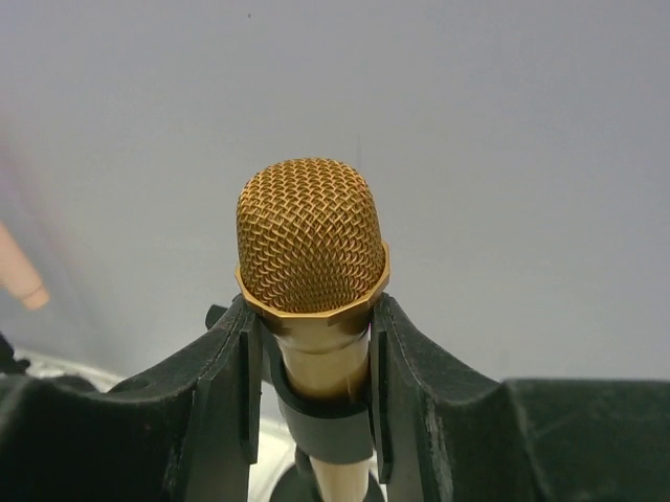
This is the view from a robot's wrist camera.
What is the distance between the camera and the gold microphone at (311, 235)?
0.107 metres.
For pixel (248, 298) and pixel (154, 386), how much farther from the camera is the first?
0.048 metres.
How far is the gold microphone at (311, 235) from pixel (273, 97)?
0.163 metres.
I want to know how far pixel (329, 312) is from pixel (382, 284).
0.018 metres.
